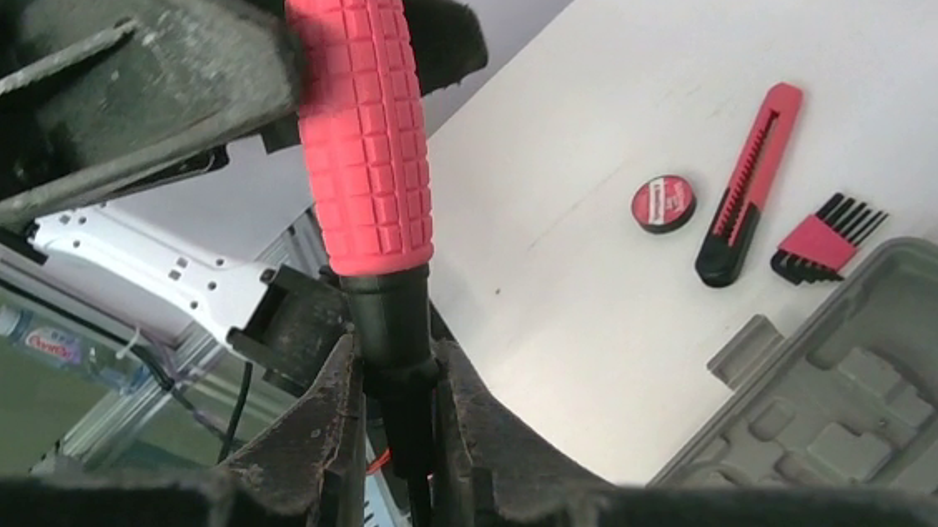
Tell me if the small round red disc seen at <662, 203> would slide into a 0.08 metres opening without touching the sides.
yes
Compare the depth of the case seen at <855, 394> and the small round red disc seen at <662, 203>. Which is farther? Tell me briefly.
I think the small round red disc.
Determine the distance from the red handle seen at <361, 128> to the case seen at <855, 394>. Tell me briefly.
Close to 0.33 metres.
